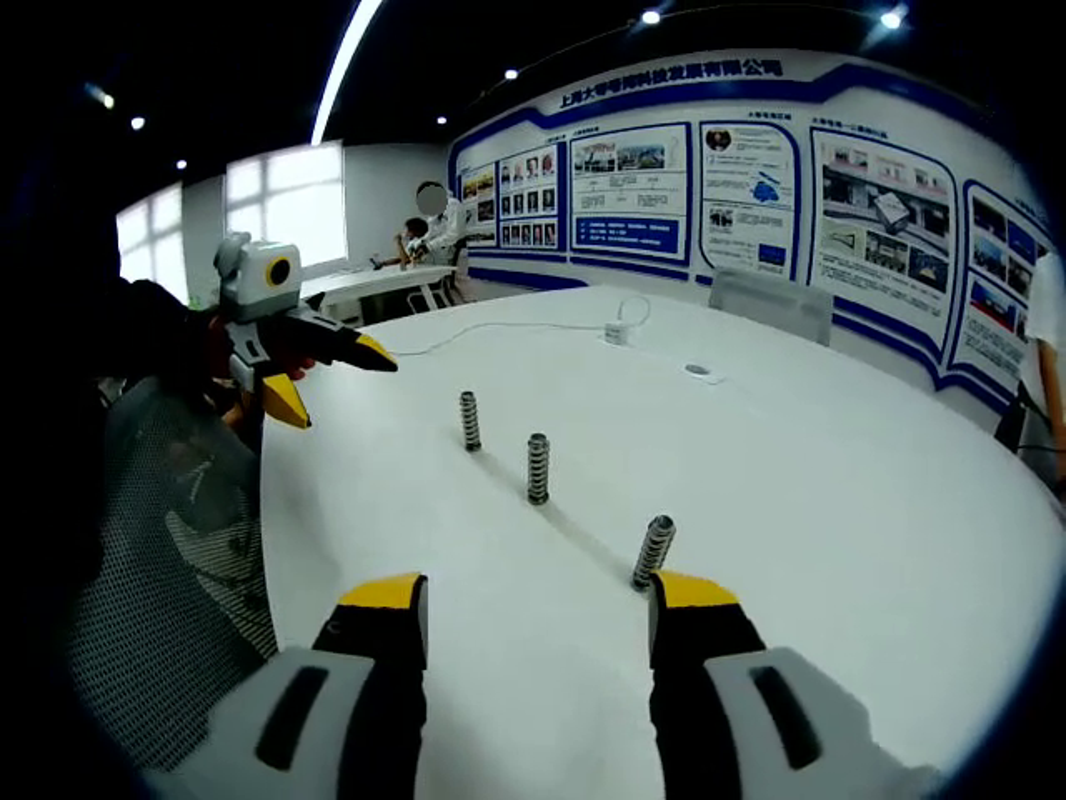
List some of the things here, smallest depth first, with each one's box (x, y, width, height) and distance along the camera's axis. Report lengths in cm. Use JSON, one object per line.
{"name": "metal spring", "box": [631, 515, 45, 75], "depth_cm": 17.1}
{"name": "metal spring", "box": [528, 433, 22, 72], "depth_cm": 24.8}
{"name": "metal spring", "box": [460, 392, 21, 60], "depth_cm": 31.3}
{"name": "white power adapter", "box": [603, 322, 28, 25], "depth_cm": 60.6}
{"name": "grey chair", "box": [710, 268, 123, 79], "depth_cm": 88.4}
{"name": "white desk", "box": [300, 265, 153, 48], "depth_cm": 183.6}

